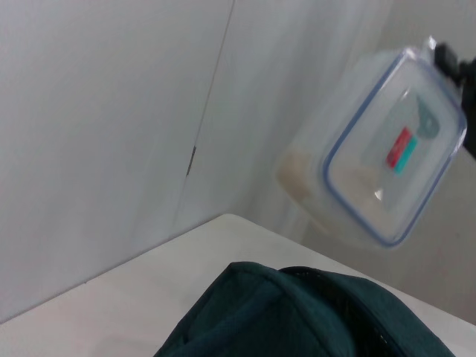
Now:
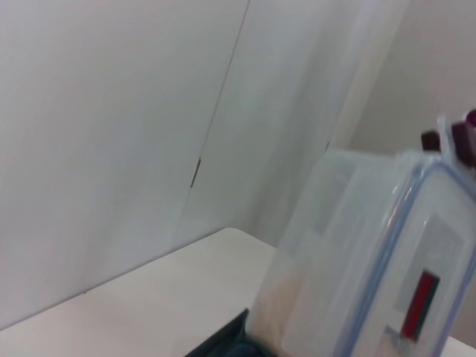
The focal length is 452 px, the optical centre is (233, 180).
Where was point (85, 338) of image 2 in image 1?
[88, 326]
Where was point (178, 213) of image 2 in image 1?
[175, 200]
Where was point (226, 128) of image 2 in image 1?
[220, 114]
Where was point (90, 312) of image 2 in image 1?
[92, 300]
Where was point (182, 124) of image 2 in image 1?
[176, 112]
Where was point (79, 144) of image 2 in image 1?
[74, 135]
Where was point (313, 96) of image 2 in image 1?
[306, 79]
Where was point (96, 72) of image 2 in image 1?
[87, 63]
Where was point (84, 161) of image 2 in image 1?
[79, 152]
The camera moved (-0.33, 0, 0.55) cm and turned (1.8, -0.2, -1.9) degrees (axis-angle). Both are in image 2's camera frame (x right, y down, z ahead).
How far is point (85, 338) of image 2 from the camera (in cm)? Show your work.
In image 1: (88, 326)
Lens distortion: small
Without the rotation = (88, 326) rotated by (-1.8, 0.2, 1.9) degrees = (83, 337)
Shift in x = 83 - 85 = -2 px, too small to triangulate
Estimated depth ≈ 44.8 cm
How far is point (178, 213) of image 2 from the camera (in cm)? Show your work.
In image 1: (175, 200)
Lens distortion: small
Without the rotation = (175, 200) rotated by (-1.8, 0.2, 1.9) degrees = (176, 212)
Shift in x = 176 - 178 = -2 px, too small to triangulate
Estimated depth ≈ 62.7 cm
